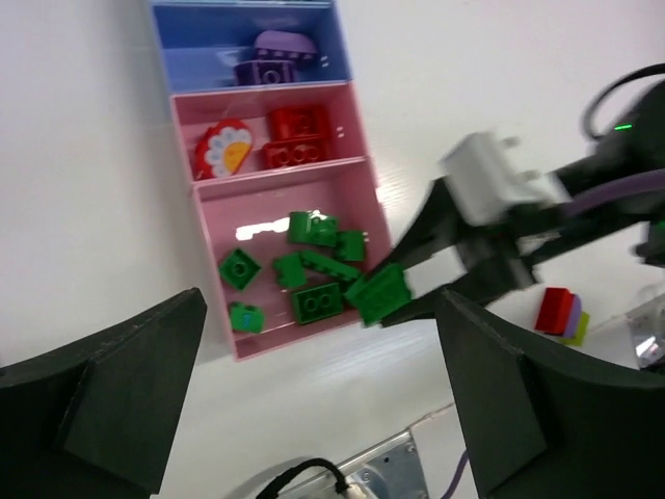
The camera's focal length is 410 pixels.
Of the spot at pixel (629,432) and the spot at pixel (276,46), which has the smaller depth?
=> the spot at pixel (629,432)
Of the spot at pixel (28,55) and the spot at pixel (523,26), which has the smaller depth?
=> the spot at pixel (28,55)
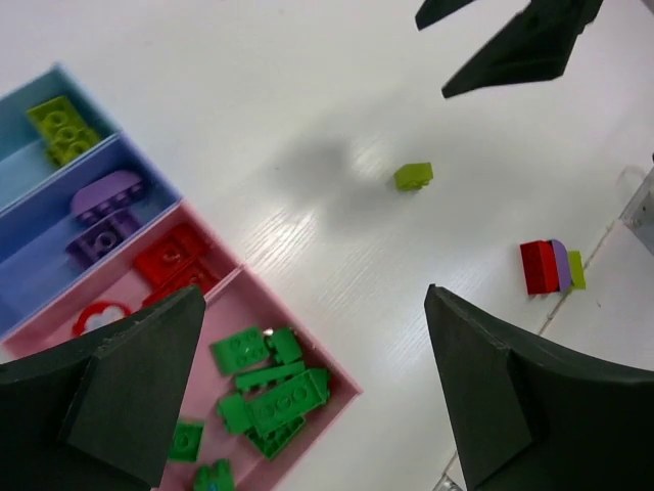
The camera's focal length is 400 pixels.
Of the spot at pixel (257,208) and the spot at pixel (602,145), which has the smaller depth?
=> the spot at pixel (257,208)
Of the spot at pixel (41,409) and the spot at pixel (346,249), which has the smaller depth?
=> the spot at pixel (41,409)
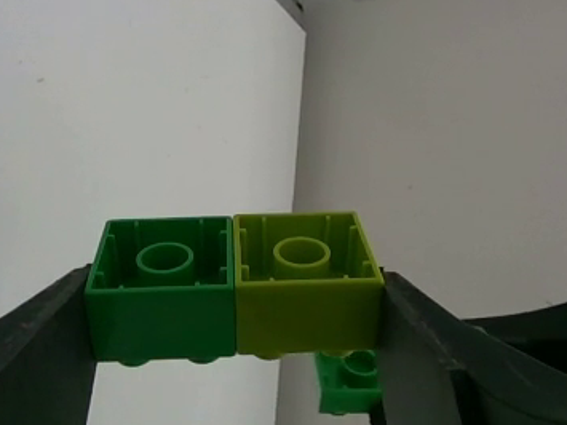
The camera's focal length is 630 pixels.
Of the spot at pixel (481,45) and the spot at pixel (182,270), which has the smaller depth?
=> the spot at pixel (182,270)
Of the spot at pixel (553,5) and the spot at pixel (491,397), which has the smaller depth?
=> the spot at pixel (491,397)
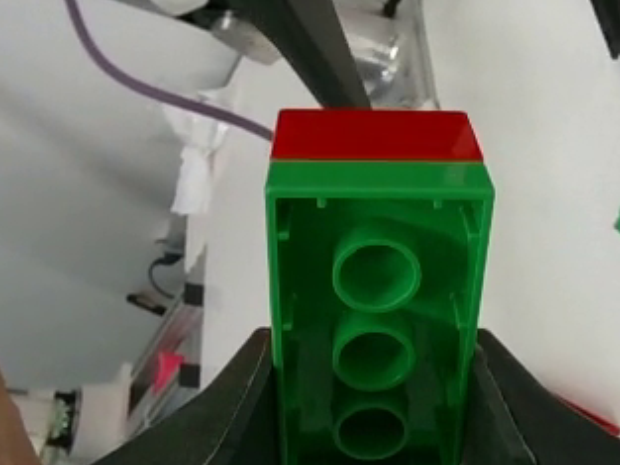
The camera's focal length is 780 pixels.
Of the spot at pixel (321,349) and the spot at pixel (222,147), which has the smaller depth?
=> the spot at pixel (321,349)
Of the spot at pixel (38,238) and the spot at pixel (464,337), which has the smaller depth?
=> the spot at pixel (464,337)
